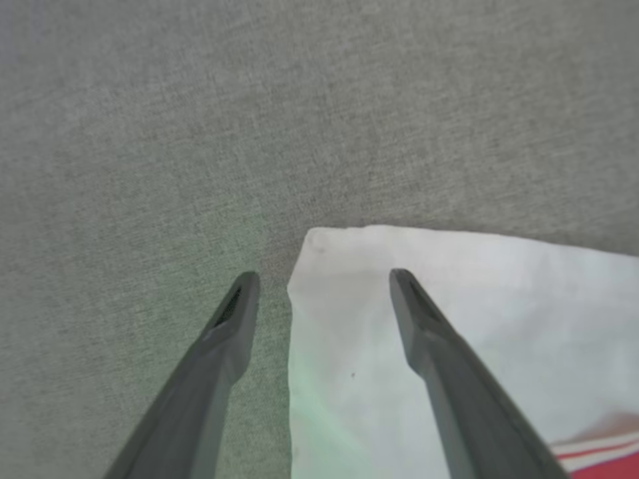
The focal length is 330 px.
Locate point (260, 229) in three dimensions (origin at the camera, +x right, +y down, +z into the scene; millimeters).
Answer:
(-25, -5, 138)

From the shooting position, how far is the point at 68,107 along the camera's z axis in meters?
0.149

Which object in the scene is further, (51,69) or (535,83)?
(51,69)

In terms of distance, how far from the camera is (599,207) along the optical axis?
118 mm

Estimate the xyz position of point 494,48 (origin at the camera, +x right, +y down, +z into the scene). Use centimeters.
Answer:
(6.8, -7.4, 12.1)

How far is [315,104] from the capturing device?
0.132 meters

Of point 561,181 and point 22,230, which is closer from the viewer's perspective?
point 561,181

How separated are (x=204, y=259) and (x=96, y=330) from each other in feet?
0.209

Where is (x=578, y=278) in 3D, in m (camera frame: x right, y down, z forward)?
(0.096, 0.014, 0.117)

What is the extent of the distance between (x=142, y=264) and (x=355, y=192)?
0.324 ft

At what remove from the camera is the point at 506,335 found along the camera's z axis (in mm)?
124

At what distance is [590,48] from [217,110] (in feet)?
0.492

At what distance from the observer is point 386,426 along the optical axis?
12.5 centimetres

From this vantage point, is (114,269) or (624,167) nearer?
(624,167)

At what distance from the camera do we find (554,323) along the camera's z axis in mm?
121

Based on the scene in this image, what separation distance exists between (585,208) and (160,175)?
0.567 ft

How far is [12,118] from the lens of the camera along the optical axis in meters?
0.154

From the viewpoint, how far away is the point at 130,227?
0.481 ft

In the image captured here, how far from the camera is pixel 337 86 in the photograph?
0.428 feet

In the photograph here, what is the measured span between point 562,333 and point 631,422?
42 mm

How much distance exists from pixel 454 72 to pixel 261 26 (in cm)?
8.2
